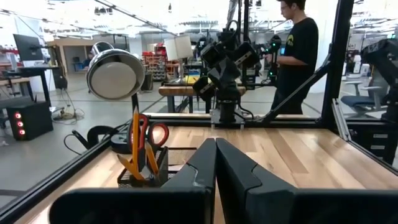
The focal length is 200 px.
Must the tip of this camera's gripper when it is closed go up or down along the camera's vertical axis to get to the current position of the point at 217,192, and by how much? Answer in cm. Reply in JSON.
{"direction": "down", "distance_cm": 13.7}

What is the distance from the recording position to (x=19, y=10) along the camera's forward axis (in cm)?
407.7

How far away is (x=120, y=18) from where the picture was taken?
466.0 cm

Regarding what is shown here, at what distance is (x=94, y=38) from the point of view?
184.97 inches

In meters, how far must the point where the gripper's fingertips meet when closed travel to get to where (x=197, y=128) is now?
0.65

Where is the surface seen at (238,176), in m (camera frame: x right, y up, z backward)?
(0.013, -0.020, -0.067)

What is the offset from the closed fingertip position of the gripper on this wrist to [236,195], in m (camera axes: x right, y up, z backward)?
(0.002, -0.009, 0.041)

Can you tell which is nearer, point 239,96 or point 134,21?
point 239,96

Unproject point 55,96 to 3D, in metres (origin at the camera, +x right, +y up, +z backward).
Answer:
(-3.225, 0.378, -4.451)

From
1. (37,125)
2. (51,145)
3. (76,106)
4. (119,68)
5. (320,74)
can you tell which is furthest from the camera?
(76,106)

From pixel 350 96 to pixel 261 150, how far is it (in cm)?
361.6

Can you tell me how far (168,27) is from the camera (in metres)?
4.77

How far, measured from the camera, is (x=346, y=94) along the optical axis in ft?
11.95

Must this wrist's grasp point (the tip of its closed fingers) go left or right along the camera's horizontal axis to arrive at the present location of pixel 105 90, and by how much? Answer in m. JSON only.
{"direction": "left", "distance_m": 0.225}

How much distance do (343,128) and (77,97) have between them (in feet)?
17.31

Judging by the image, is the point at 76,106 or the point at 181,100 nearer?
the point at 181,100

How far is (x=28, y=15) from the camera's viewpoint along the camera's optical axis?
412.8 cm

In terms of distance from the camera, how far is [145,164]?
319 millimetres

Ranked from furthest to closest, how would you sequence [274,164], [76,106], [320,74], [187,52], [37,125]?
[76,106]
[37,125]
[187,52]
[320,74]
[274,164]

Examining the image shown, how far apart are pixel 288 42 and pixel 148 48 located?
13.307ft

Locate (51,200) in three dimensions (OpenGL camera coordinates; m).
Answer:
(-0.285, -0.167, -0.383)

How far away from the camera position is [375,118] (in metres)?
0.72

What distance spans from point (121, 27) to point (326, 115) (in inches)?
199.38

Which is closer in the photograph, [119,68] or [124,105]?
[119,68]

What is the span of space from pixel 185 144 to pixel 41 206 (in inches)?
14.28

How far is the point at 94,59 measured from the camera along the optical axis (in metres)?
0.43

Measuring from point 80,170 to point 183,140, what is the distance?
0.29 m
